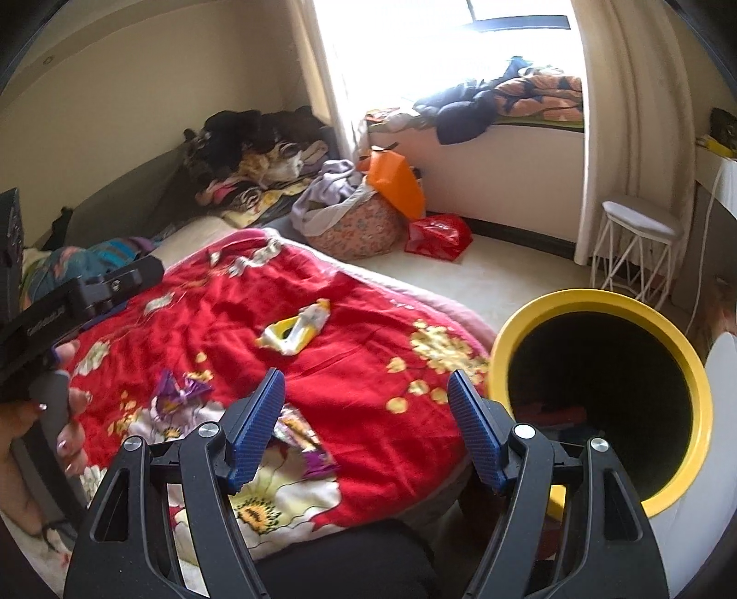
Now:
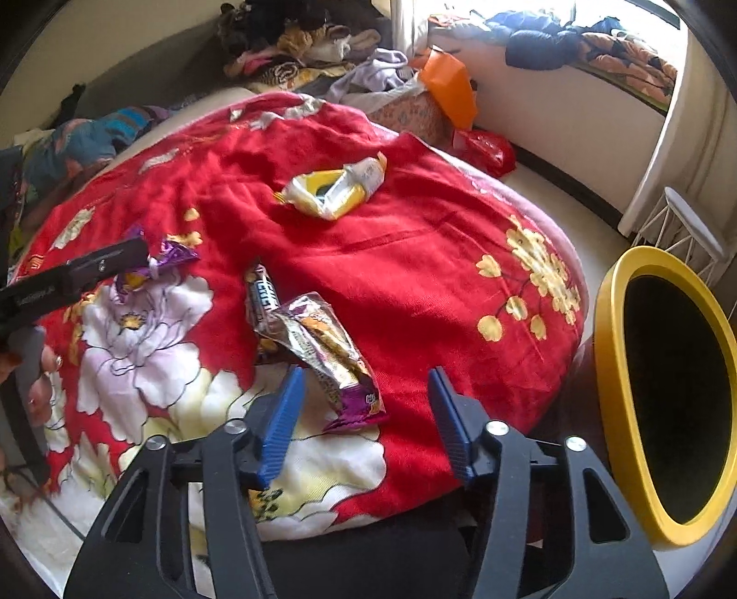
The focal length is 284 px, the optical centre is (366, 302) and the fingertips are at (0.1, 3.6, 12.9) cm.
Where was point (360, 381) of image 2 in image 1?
[315, 447]
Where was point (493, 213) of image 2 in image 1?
[400, 324]
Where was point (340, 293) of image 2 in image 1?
[302, 402]
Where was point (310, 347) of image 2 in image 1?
[287, 433]
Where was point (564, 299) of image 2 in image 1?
[466, 369]
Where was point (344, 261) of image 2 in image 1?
[304, 382]
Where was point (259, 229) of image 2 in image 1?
[249, 367]
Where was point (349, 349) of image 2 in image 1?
[309, 432]
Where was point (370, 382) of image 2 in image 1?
[321, 447]
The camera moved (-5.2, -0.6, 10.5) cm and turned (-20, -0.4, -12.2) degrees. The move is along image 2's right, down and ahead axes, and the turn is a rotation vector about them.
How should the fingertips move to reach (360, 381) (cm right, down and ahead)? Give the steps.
Match in image 1: (315, 447)
Lens distortion: too large to triangulate
Depth ≈ 12.3 cm
Right of the camera = (x - centre x) · depth / focal length = (360 - 366) · 12.3 / 284 = -0.3 cm
Down from the camera = (y - centre y) · depth / focal length = (381 - 302) · 12.3 / 284 = 3.4 cm
From the fingertips = (right, down, depth) - fingertips = (-0.3, 3.4, 12.3) - (0.1, 3.6, 12.9) = (-0.4, -0.2, -0.6) cm
Between the fingers? yes
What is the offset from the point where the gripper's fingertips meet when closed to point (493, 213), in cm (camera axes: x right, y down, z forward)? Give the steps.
Match in image 1: (400, 324)
Lens distortion: too large to triangulate
Depth ≈ 19.8 cm
Right of the camera ≈ 9.9 cm
Down from the camera ≈ -7.0 cm
From the fingertips = (right, down, depth) - fingertips = (9.9, -7.0, 19.8) - (0.1, 3.6, 12.9) = (9.8, -10.6, 6.9) cm
Between the fingers? no
